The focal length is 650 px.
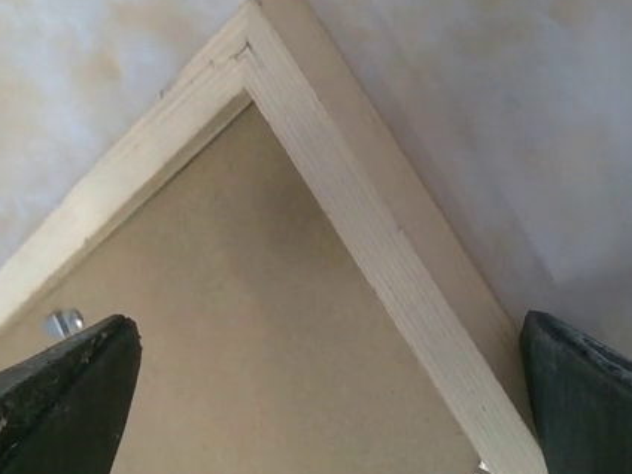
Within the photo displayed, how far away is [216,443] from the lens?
0.700 ft

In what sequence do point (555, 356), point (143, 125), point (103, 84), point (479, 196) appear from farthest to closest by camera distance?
1. point (103, 84)
2. point (143, 125)
3. point (479, 196)
4. point (555, 356)

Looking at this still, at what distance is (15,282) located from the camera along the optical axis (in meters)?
0.225

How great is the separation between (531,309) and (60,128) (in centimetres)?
16.1

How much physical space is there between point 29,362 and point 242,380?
93 millimetres

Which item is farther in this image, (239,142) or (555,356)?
(239,142)

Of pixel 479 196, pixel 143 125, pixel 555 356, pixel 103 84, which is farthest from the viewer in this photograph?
pixel 103 84

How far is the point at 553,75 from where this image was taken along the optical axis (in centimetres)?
12.9

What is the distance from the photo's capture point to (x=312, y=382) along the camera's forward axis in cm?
18.4

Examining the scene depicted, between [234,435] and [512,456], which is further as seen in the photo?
[234,435]

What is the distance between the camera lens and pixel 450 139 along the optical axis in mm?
145

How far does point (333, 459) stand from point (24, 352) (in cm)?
14.2

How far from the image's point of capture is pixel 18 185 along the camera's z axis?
239mm

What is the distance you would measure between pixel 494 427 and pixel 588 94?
0.239ft

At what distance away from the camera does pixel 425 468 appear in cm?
17.2

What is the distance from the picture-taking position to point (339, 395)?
180mm

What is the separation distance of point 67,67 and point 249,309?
0.097m

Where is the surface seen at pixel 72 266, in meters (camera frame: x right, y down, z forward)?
(-0.080, 0.010, 0.215)

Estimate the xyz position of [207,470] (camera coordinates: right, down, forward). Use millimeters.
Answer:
(-36, 79, 220)

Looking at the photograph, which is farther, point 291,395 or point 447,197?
point 291,395

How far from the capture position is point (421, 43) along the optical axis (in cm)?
14.2

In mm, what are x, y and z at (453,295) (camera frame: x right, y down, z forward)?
(30, 13, 138)

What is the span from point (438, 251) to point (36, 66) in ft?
0.494
